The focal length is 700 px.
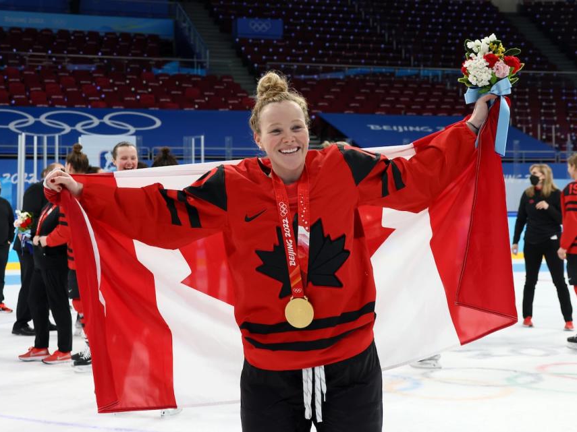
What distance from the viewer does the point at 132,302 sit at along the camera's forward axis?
2730 millimetres

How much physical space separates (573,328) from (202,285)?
198 inches

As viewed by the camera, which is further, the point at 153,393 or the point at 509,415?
the point at 509,415

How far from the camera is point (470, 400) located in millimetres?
4336

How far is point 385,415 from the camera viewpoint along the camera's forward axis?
4047mm

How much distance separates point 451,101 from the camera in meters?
21.4

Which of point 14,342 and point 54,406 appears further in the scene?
point 14,342

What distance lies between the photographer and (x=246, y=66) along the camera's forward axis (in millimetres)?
22881

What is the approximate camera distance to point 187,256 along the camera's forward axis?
2.78 m

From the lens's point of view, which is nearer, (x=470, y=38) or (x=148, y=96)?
(x=148, y=96)

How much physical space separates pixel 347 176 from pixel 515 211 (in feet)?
51.5

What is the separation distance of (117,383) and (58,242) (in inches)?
116

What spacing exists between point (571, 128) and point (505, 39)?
7123 millimetres

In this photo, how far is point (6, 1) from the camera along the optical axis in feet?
74.8

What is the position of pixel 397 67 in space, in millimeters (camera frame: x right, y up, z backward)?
(3497, 4749, -22573)

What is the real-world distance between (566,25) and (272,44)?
1294cm

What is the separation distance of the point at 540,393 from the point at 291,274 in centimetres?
308

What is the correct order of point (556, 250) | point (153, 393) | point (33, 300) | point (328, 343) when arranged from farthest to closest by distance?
1. point (556, 250)
2. point (33, 300)
3. point (153, 393)
4. point (328, 343)

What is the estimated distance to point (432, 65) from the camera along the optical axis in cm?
2485

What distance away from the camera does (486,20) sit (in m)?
28.0

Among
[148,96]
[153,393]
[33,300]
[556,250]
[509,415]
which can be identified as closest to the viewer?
[153,393]

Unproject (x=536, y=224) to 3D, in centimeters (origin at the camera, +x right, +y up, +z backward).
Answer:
(238, -8, -678)

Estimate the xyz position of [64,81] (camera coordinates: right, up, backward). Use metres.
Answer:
(-5.82, 3.51, -18.27)
